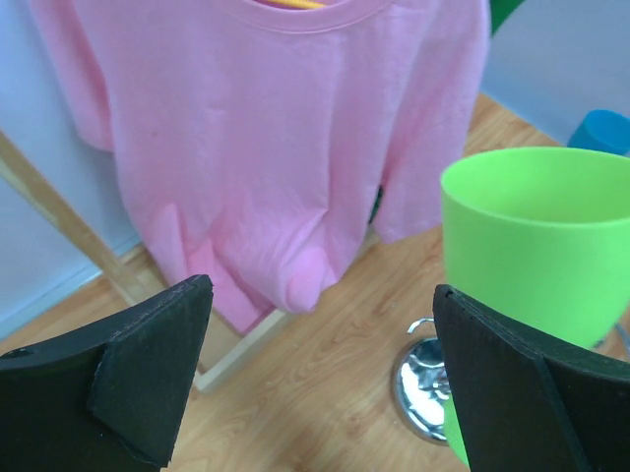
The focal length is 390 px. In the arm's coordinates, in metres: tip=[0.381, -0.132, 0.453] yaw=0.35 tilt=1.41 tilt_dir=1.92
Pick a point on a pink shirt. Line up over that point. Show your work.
Pink shirt: at (254, 122)
Going straight down, the gripper lands at: (316, 416)
Gap right in the image ≈ -0.076 m
Gap up in the image ≈ 0.256 m
Image right, in the arm's axes = (cos(yaw), sin(yaw)) = (cos(0.35), sin(0.35)) = (0.939, 0.343)
Image up, in the arm's axes = (-sin(yaw), cos(yaw)) = (-0.343, 0.939)
Move = gap right × image right + gap up × image up = -0.076 × (0.939, 0.343) + 0.256 × (-0.343, 0.939) = (-0.159, 0.214) m
New position = tip + move = (0.381, -0.132) + (-0.159, 0.214) = (0.222, 0.082) m
Distance to move = √((-0.159)² + 0.214²) = 0.267 m
Already lined up (within 0.02 m)? 0.267 ≥ 0.02, so no
